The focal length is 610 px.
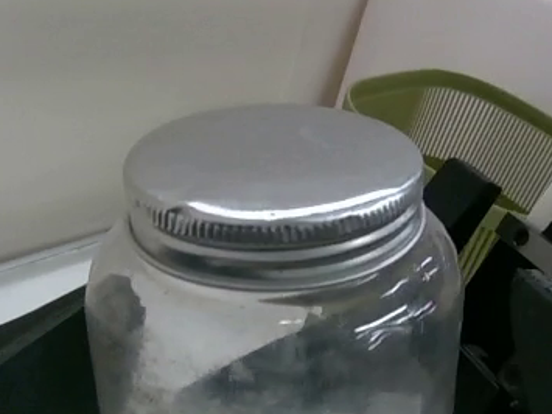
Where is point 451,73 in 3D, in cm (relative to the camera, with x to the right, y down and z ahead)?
(19.3, -14.6, 65.2)

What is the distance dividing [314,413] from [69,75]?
0.61 m

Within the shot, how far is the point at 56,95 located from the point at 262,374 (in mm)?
609

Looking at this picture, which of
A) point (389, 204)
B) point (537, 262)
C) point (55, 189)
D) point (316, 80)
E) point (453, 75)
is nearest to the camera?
point (389, 204)

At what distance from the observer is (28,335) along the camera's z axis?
0.11m

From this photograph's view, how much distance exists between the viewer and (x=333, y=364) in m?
0.10

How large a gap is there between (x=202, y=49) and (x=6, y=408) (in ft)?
2.23

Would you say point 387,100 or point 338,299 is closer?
point 338,299

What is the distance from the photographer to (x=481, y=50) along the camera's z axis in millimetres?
777

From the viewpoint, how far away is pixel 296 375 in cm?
10.2

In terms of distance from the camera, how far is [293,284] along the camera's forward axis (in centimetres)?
9.6

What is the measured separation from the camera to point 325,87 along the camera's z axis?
37.09 inches

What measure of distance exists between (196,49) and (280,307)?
67.4cm

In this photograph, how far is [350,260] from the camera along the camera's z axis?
0.10 metres

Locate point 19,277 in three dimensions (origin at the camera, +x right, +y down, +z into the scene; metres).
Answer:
(-0.273, 0.076, 0.687)

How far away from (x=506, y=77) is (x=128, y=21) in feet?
1.51

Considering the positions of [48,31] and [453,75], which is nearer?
[48,31]

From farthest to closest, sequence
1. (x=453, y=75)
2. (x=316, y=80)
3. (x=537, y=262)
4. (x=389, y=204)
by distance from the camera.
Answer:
(x=316, y=80)
(x=453, y=75)
(x=537, y=262)
(x=389, y=204)

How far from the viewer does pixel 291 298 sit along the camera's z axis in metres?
0.10

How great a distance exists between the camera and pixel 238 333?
100mm

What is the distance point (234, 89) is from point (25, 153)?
10.68 inches

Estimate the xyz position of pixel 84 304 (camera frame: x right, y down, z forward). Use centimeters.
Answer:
(-3.6, 1.9, 12.2)

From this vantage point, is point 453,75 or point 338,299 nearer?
point 338,299
